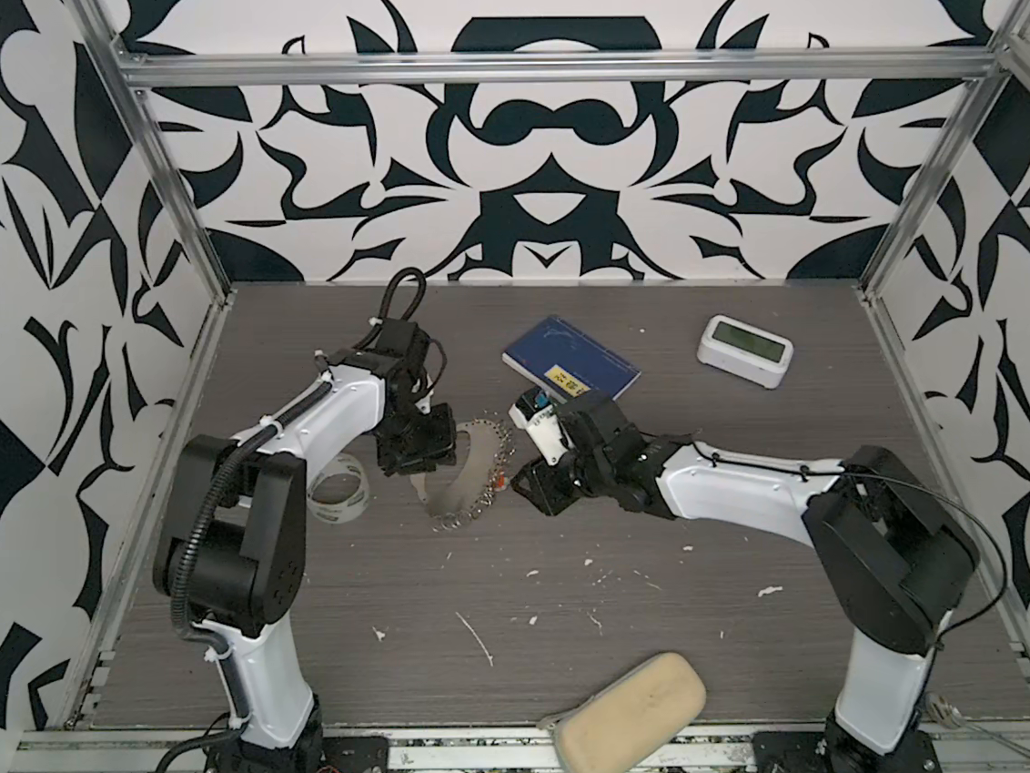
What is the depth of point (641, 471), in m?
0.685
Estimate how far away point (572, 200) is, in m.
1.134
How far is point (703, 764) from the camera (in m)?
0.770
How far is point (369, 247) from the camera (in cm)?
120.5
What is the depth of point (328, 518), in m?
0.935
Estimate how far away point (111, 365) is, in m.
0.957
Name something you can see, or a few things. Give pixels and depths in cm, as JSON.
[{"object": "white digital clock", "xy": [762, 357], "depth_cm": 107.2}]
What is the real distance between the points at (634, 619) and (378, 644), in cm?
32.0
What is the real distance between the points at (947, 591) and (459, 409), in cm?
54.1
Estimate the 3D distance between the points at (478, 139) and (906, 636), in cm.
84.5
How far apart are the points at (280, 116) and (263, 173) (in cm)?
10.9
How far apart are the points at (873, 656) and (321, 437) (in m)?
0.494
